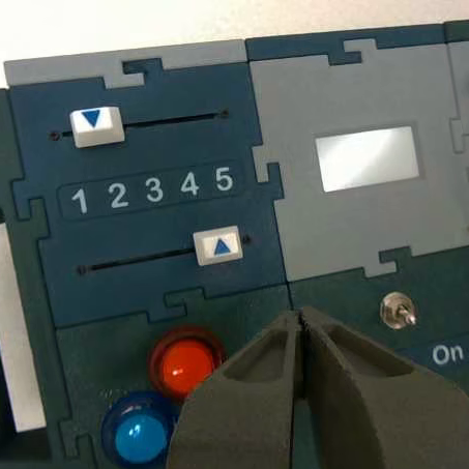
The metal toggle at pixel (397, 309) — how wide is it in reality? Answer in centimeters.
roughly 1.7 centimeters

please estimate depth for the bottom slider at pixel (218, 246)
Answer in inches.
roughly 7.0 inches

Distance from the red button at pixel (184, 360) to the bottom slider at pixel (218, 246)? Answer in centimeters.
roughly 4.9 centimeters

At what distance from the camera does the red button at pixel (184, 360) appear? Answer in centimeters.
roughly 18.3 centimeters

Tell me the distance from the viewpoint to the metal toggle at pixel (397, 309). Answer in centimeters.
roughly 20.9 centimeters

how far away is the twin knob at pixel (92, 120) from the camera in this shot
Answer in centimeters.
roughly 16.8 centimeters

